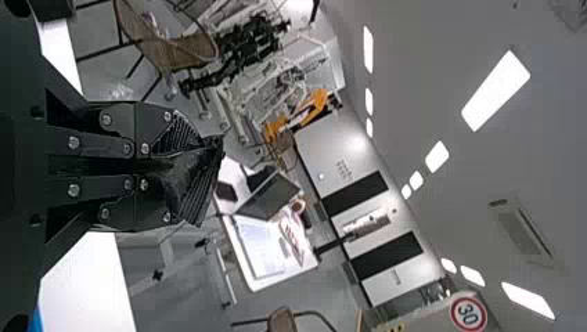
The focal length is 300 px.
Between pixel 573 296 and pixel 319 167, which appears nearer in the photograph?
pixel 573 296

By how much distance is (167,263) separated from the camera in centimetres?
114.7

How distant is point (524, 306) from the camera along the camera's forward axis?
14.906 feet

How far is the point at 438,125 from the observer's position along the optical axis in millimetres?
4424

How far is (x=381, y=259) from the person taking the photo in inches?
360.85

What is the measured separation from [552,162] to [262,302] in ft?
9.079

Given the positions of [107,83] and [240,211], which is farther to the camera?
[107,83]

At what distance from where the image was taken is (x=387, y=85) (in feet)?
18.889

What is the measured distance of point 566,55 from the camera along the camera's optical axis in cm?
191.5

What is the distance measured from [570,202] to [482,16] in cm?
173.2

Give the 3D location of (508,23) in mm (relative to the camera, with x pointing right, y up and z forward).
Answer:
(1587, 1061, 2246)

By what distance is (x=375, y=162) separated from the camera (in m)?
8.702

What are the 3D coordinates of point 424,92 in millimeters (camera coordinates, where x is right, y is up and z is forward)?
(1814, 1047, 4312)

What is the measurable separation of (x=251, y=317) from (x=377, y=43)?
183.35 inches

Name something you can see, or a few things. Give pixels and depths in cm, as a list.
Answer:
- round red-ringed sign [470,313]: 394.4 cm

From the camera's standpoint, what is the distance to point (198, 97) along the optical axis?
3.639m

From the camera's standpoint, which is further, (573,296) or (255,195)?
(573,296)

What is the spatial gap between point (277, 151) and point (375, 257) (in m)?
6.151
